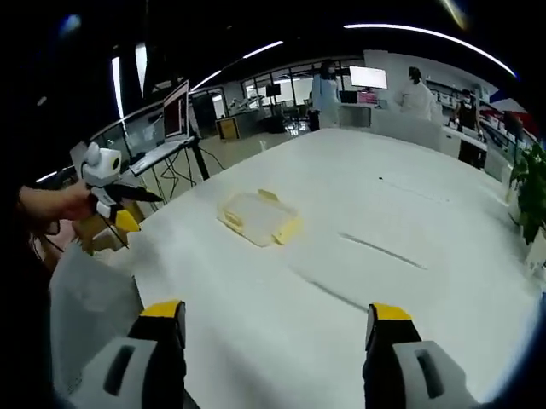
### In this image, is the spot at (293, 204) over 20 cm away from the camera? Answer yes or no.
yes

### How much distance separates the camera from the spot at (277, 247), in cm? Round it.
around 30 cm

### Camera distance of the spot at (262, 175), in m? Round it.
around 0.54 m

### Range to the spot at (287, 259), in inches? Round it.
around 11 in

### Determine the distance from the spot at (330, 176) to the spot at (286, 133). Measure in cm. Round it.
around 448 cm

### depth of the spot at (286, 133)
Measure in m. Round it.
around 4.39 m

